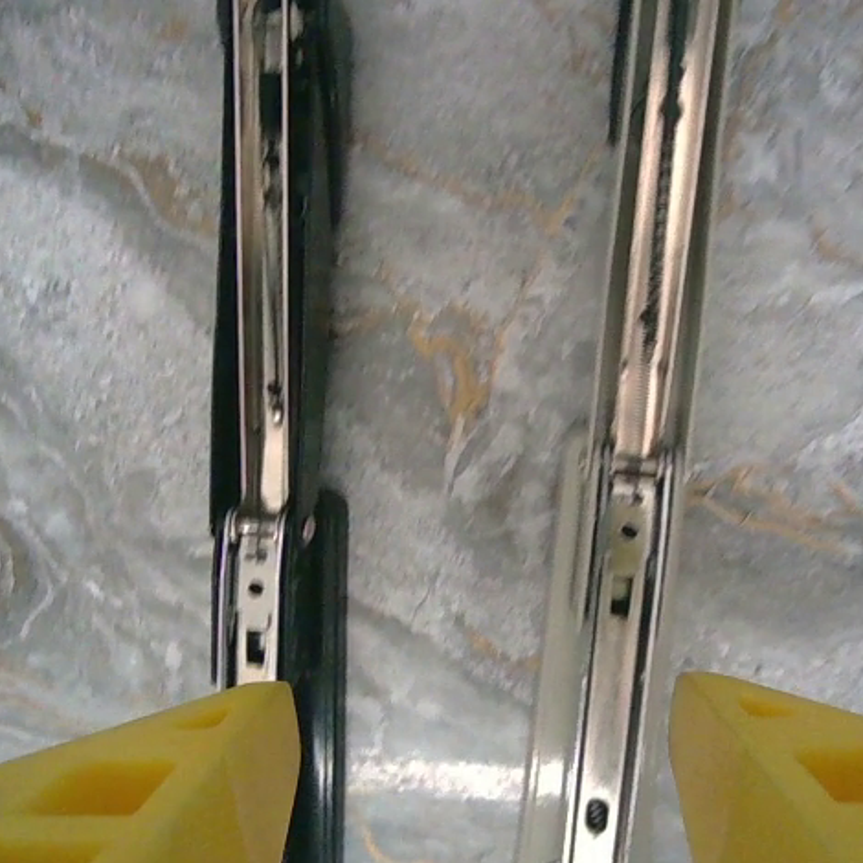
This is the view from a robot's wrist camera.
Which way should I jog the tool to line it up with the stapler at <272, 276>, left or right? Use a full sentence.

To reach the stapler at <272, 276>, the hand has to go left.

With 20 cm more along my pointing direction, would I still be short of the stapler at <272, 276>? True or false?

False.

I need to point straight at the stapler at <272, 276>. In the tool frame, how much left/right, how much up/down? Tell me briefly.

It's 5.0 cm left and 3.4 cm up.

